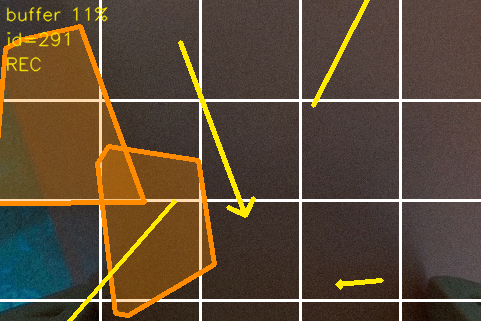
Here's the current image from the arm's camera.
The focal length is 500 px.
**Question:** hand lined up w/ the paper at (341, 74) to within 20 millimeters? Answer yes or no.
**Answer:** No

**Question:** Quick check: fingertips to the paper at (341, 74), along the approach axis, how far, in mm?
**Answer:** About 13 millimeters

